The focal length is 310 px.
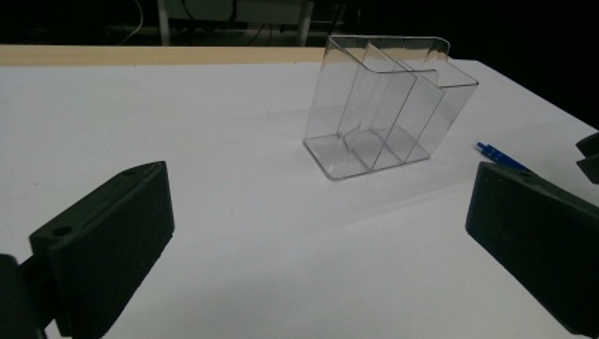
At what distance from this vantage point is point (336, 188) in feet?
0.855

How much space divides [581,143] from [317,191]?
26.9cm

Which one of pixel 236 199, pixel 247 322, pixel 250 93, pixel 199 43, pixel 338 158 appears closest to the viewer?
pixel 247 322

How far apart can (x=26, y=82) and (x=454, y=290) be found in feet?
1.342

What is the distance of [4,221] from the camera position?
187 mm

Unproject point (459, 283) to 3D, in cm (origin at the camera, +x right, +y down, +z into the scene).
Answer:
(11.3, 8.0, 21.5)

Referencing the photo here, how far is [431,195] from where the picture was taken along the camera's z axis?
10.87 inches

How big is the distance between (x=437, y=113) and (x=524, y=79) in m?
0.712

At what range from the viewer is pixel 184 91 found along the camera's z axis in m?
0.325

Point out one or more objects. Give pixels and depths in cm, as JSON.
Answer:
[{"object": "organizer", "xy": [384, 106], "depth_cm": 22.3}]

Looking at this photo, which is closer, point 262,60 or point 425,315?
point 425,315

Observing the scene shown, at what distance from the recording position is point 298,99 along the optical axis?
0.356 metres

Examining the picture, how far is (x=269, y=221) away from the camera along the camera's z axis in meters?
0.224

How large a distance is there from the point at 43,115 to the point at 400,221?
315mm

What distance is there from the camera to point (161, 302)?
0.558 ft

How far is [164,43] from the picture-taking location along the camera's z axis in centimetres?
150.0

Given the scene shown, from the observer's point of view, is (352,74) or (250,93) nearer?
(352,74)

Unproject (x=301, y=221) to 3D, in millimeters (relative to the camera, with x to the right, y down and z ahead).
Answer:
(1, 38, 229)
